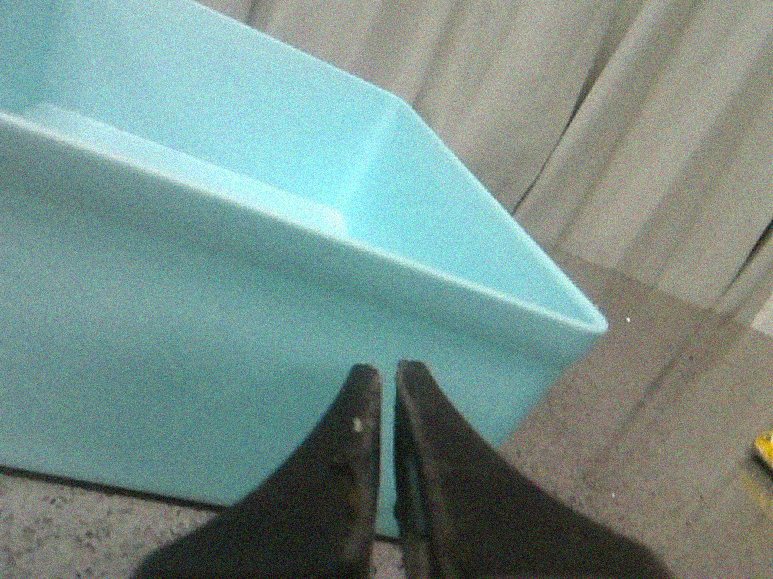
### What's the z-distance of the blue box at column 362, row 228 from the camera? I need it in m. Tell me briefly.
It's roughly 0.412 metres from the lens.

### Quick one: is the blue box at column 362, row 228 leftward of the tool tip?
Yes

